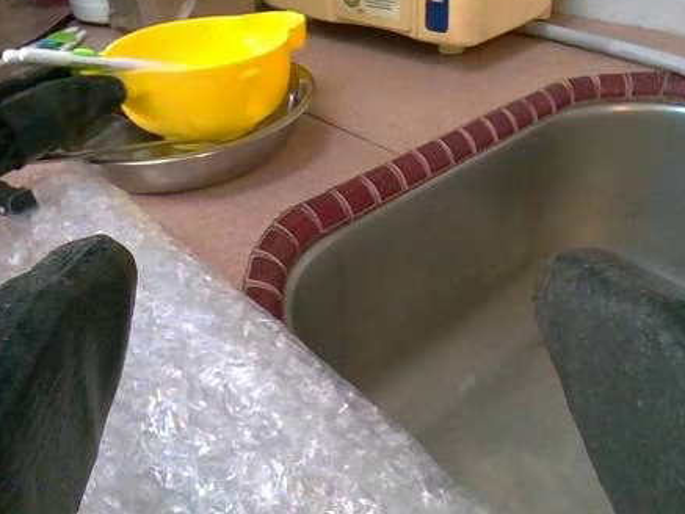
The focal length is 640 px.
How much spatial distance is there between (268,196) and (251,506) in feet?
0.644

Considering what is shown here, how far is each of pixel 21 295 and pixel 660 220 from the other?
1.431ft

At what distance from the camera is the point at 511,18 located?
1.411ft

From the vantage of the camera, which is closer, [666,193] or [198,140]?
[198,140]

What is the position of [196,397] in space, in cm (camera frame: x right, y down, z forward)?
(-4.0, 3.8, 16.9)

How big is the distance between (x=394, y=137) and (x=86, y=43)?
35.6 centimetres

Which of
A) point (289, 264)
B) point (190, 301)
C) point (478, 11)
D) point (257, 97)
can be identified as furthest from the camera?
point (478, 11)

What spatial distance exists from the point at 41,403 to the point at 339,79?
0.401m

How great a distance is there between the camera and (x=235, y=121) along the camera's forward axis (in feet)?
1.084

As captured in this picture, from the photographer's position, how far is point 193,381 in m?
0.173

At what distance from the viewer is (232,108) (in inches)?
12.80

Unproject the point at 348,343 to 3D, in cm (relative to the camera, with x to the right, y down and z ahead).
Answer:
(0.2, 4.7, 35.0)

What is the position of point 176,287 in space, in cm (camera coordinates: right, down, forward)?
(-5.4, 1.0, 20.0)

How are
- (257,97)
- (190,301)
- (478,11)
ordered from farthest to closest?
(478,11), (257,97), (190,301)

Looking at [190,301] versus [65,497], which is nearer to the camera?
[65,497]

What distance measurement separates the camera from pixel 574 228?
0.443 m

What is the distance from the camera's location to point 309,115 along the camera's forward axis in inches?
15.55

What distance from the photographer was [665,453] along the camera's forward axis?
75 millimetres

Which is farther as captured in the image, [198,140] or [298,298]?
[198,140]

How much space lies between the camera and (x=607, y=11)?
19.47 inches

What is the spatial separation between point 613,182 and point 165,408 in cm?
35.4

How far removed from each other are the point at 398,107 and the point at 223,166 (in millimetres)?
133

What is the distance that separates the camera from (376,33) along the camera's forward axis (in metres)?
0.508
